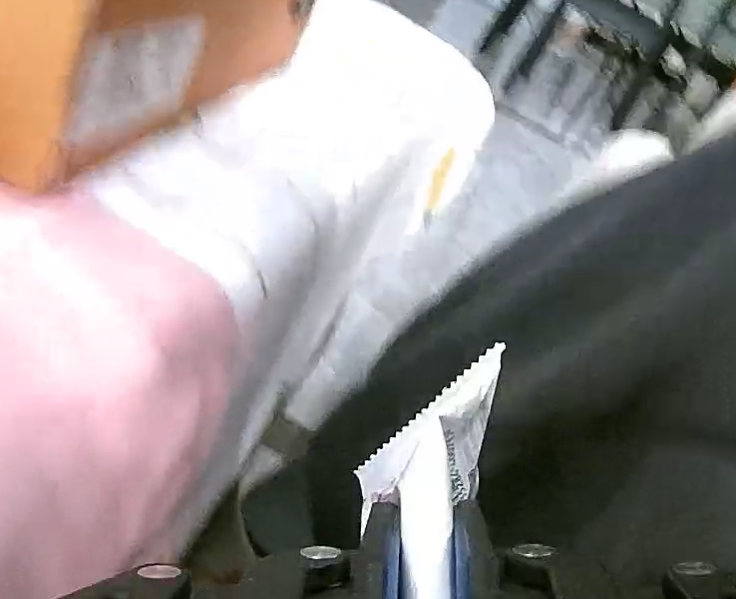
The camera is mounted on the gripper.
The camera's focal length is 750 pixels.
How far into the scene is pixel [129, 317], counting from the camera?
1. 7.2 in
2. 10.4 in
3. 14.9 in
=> 1
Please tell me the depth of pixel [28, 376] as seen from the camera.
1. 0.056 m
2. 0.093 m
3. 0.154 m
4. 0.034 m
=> 3
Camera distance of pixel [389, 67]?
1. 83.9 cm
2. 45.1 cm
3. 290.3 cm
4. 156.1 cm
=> 2
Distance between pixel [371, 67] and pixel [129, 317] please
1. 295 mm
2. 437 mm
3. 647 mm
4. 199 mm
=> 1
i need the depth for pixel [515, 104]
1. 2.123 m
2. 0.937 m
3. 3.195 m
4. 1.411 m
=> 1
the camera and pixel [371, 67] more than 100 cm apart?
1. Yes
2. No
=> 2
